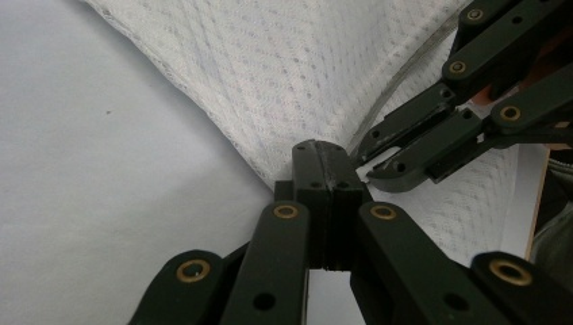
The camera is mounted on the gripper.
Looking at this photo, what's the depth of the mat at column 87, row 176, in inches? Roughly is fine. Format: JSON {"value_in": 3}
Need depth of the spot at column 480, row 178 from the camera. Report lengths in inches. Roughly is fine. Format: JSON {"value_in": 6}
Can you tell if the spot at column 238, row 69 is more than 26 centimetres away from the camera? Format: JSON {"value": false}
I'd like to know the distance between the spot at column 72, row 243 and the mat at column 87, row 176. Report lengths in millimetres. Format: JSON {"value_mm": 19}
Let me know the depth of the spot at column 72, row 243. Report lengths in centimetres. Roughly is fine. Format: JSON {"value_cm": 8}
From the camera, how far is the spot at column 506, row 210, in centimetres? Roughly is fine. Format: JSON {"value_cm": 16}
